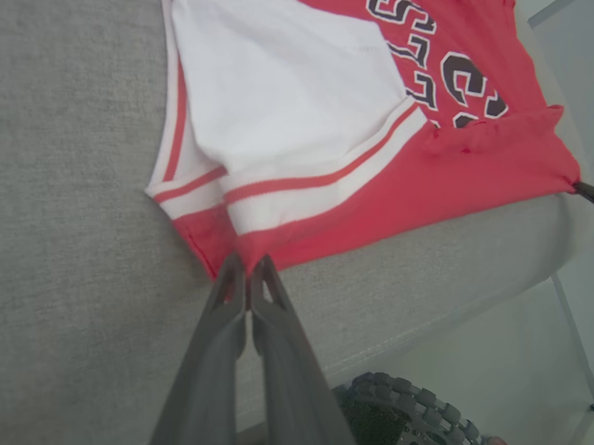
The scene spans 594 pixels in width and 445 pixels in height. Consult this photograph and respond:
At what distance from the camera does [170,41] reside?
131mm

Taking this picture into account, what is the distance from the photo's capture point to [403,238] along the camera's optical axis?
206 millimetres

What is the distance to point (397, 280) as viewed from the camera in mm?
200

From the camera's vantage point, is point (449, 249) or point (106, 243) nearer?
point (106, 243)

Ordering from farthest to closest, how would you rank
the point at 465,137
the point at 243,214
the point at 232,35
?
the point at 465,137
the point at 232,35
the point at 243,214

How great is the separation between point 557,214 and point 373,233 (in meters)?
0.29

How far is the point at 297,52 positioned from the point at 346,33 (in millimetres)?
41

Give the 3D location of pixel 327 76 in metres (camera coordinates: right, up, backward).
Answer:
(0.015, 0.073, -0.165)

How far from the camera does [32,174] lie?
9.6 cm

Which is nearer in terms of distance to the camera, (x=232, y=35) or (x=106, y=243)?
(x=106, y=243)

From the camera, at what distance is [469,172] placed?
0.24 meters

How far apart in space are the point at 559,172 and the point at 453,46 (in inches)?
6.34

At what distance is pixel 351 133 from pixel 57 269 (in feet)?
0.45

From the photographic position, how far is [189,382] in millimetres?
59

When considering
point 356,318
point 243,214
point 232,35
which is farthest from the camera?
point 356,318

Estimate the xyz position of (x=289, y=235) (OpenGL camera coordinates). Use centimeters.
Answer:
(-0.3, -0.5, -11.5)

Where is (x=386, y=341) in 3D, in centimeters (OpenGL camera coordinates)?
(4.8, -6.6, -18.8)

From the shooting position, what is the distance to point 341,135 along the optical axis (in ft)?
0.52

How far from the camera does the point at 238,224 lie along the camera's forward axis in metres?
0.10

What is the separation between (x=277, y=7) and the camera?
0.15 m

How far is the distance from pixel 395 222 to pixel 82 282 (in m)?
0.15

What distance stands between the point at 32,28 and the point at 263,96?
0.09 meters

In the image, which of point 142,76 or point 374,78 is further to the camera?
point 374,78
